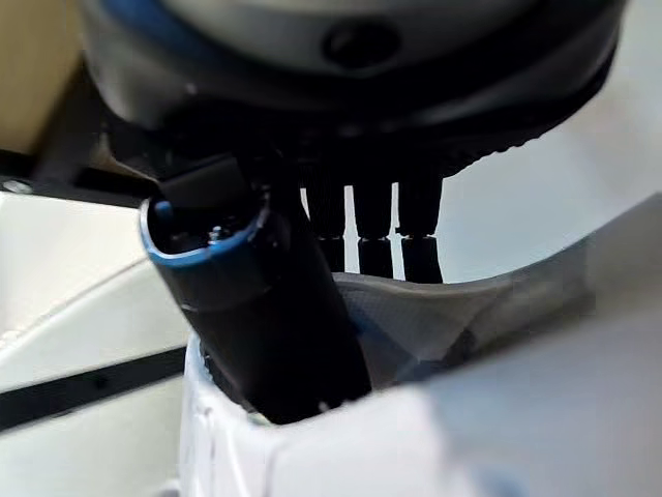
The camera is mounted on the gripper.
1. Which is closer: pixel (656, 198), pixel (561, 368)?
pixel (561, 368)
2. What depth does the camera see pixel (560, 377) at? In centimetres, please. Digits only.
10
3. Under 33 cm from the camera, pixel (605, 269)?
yes
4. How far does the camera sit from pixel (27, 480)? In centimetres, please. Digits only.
19
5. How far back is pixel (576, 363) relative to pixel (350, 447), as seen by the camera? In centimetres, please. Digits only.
4
